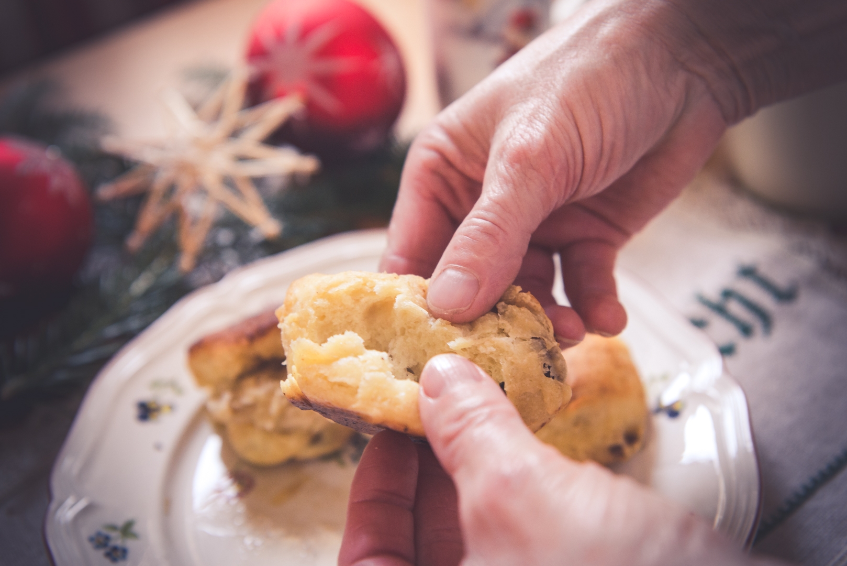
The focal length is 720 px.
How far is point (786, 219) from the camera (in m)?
0.350
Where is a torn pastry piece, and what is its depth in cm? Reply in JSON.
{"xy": [397, 343], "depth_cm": 20.1}
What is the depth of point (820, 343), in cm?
29.5
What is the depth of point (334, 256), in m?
0.319
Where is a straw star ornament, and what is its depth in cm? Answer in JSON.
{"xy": [208, 165], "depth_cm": 33.0}
